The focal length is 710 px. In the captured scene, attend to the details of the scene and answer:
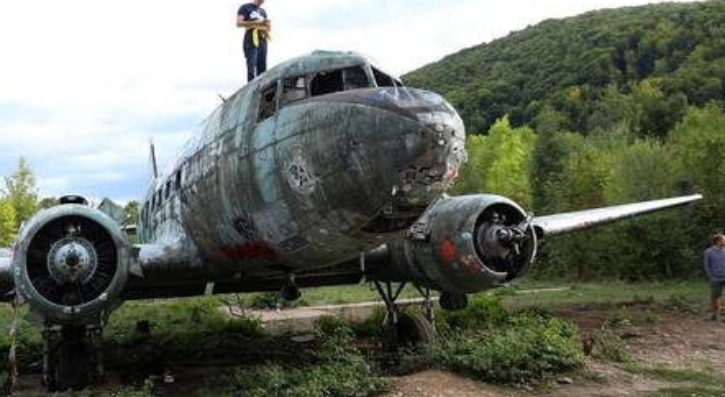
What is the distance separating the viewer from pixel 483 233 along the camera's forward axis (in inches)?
385

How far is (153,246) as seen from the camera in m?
9.87

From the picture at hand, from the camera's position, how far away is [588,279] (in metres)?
29.5

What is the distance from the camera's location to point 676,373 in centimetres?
944

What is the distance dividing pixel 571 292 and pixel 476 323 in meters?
11.0

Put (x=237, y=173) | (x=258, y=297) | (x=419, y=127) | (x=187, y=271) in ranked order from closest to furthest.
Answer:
(x=419, y=127) < (x=237, y=173) < (x=187, y=271) < (x=258, y=297)

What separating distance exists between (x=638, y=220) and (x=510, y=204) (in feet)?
62.7

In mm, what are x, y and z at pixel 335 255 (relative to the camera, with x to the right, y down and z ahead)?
(-298, 618, 7739)

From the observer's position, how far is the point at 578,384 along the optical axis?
8.80 m

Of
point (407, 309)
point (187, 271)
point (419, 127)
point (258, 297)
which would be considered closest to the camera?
point (419, 127)

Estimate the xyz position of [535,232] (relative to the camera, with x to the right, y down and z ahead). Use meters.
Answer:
(2.49, 0.48, 10.27)

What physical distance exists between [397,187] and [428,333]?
18.5 ft

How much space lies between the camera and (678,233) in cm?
2661

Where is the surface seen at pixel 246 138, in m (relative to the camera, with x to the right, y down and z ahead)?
(-1.30, -0.67, 7.86)

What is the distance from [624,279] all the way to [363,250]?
22.6 meters

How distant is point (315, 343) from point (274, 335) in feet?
8.10

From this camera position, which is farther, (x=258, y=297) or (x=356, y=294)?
(x=356, y=294)

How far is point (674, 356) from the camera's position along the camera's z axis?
35.7 ft

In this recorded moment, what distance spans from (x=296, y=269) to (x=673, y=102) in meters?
52.5

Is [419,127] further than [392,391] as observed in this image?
No

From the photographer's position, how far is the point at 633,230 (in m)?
27.5

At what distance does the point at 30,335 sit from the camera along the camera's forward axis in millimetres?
15016
